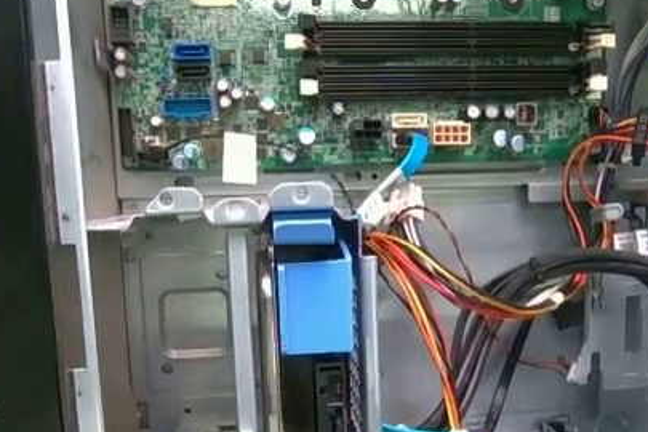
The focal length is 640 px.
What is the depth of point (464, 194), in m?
0.34
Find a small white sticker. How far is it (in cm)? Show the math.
Pixel: (239, 146)
Edges: (240, 133), (240, 183)
Size in the image = 183 - 133 = 50 px
Real size ~ 2.2 cm
Depth = focal length * real size / size in the image = 640 * 2.2 / 50 = 28.2 cm
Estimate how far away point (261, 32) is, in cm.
30.8
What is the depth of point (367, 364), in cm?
19.6
